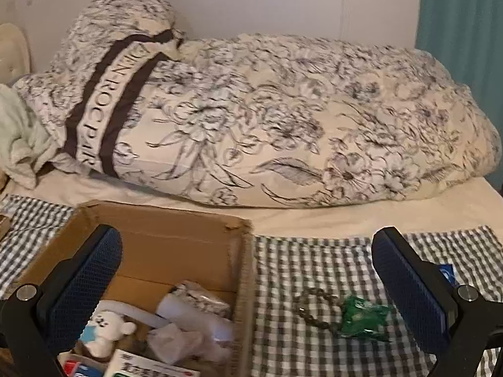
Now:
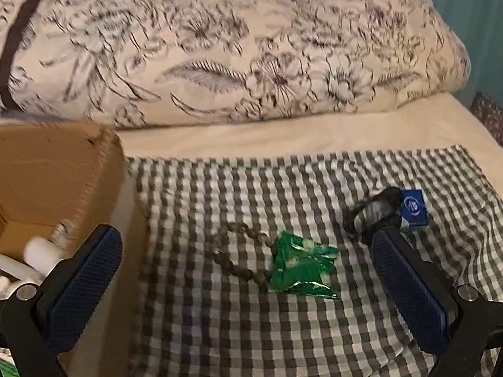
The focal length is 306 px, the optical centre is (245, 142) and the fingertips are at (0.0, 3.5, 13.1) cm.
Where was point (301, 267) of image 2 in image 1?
[363, 320]
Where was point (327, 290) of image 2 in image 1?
[381, 336]
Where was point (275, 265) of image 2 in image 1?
[345, 318]
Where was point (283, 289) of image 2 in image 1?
[350, 335]
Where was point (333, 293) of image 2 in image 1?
[385, 339]
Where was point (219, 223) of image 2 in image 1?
[302, 288]
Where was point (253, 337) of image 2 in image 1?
[327, 368]
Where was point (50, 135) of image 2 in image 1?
[189, 220]
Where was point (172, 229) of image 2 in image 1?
[266, 292]
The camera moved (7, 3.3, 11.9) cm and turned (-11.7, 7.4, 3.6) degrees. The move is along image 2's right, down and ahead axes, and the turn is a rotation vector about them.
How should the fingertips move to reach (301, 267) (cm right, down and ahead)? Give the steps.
In image 1: (363, 320)
Lens distortion: too large to triangulate
Depth by eye ≈ 27.4 cm
Right of the camera ≈ 5.4 cm
Down from the camera ≈ 12.0 cm
Offset = (right, down, depth) - fingertips = (5.4, 12.0, 27.4) - (0.0, 3.5, 13.1) = (5.4, 8.5, 14.3) cm
Would closing now pinch that exact spot? no
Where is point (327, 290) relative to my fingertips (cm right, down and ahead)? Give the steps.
In image 1: (381, 336)
Lens distortion: too large to triangulate
Depth by eye ≈ 25.6 cm
Right of the camera ≈ 7.7 cm
Down from the camera ≈ 13.9 cm
Offset = (right, down, depth) - fingertips = (7.7, 13.9, 25.6) - (0.0, 3.5, 13.1) = (7.7, 10.4, 12.5) cm
Would closing now pinch that exact spot? no
